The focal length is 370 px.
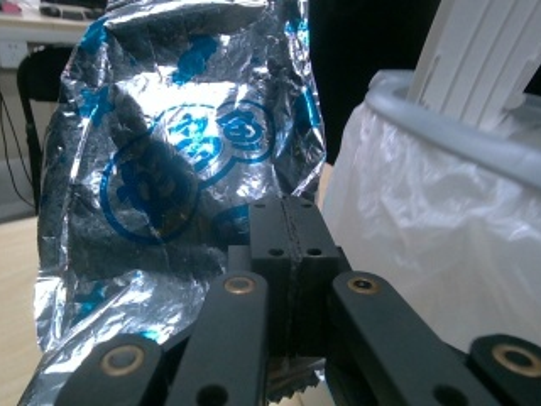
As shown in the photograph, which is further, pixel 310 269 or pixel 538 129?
pixel 538 129

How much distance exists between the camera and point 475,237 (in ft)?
0.46

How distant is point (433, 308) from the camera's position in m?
0.16

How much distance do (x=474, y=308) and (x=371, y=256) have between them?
0.04 meters

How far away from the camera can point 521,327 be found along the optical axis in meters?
0.14

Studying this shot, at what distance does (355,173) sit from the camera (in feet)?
0.61

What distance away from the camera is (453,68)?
0.20m

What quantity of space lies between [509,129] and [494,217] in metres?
0.18

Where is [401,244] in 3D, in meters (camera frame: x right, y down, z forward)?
(0.055, 0.018, 0.160)

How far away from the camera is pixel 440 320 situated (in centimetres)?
16.1

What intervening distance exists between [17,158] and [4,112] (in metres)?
0.19

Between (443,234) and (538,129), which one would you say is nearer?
(443,234)

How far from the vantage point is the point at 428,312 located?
163 mm

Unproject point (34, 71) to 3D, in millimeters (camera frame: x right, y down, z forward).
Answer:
(-597, -332, 883)

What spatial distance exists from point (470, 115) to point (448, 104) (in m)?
0.04

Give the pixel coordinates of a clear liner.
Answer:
(430, 229)

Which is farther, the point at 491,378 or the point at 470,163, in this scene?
the point at 470,163

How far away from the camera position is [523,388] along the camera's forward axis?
5.2cm
